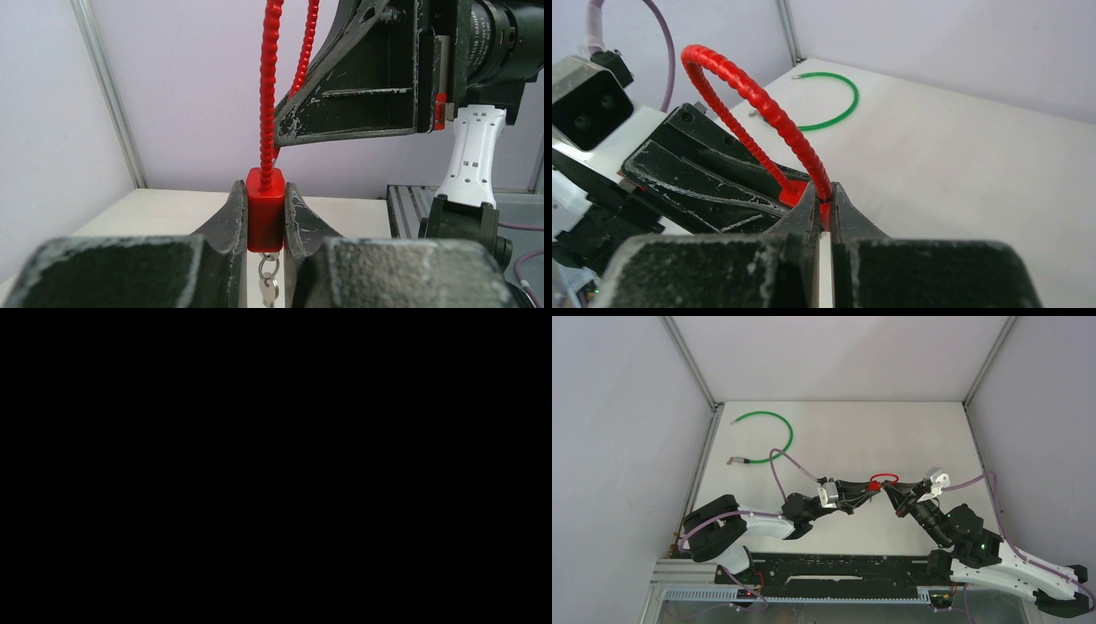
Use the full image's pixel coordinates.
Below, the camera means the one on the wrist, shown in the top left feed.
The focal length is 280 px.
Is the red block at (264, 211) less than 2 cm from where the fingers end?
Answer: No
